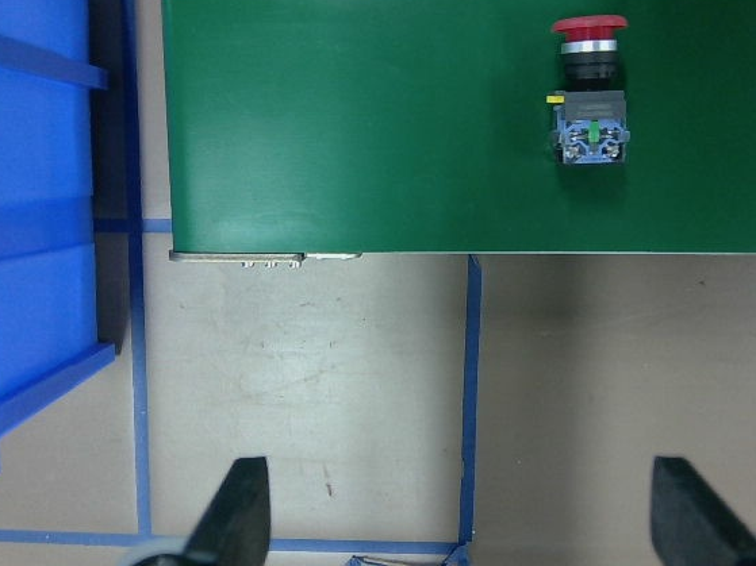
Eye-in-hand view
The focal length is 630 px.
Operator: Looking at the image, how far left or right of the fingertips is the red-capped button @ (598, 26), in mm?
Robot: The TCP must translate sideways to align with the red-capped button @ (598, 26), by 85 mm right.
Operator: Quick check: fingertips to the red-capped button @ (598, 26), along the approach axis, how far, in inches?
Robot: The remaining forward travel before the fingers are even with the red-capped button @ (598, 26) is 8.0 in.
